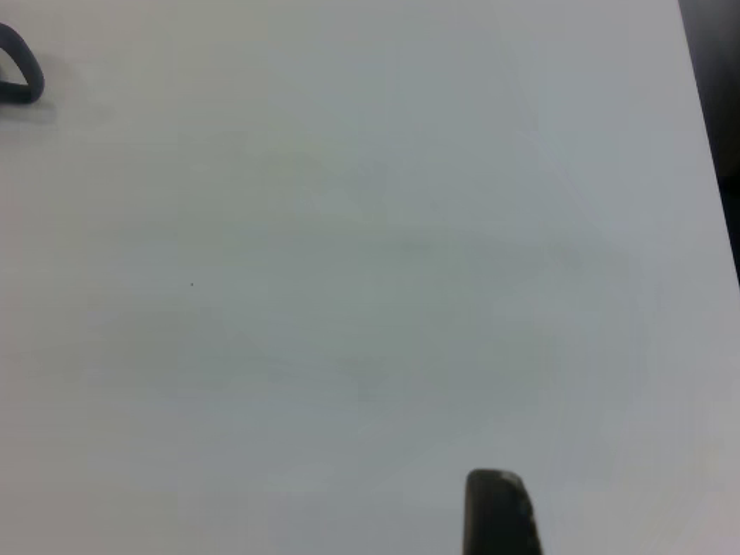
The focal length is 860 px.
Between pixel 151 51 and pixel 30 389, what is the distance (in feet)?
0.854

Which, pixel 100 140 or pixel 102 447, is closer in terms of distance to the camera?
pixel 102 447

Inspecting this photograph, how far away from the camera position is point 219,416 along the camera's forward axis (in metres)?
0.478

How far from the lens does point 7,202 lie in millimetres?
535

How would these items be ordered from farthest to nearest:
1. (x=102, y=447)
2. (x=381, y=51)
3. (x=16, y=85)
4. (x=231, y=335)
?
1. (x=381, y=51)
2. (x=16, y=85)
3. (x=231, y=335)
4. (x=102, y=447)

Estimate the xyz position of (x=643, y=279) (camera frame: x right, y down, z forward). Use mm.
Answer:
(173, 1, 550)

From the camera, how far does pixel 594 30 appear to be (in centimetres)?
65.8

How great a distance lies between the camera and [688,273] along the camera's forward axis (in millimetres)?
555

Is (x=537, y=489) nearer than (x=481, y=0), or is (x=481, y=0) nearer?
(x=537, y=489)

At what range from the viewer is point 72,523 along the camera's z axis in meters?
0.442

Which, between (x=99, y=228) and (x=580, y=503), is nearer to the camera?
(x=580, y=503)

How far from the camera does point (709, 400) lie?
51.1 centimetres

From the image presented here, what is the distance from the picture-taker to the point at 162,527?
445 millimetres

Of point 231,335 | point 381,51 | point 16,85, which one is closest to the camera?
point 231,335

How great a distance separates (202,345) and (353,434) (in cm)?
10.3

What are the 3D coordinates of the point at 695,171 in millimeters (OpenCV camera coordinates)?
(222, -73, 597)

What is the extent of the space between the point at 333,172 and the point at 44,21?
238 millimetres

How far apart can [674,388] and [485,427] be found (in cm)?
11.8

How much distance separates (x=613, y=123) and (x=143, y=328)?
0.353 meters

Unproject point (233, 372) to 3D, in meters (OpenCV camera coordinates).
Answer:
(-0.079, 0.055, 0.492)

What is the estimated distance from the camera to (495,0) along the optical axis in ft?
2.179

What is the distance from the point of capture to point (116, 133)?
569mm
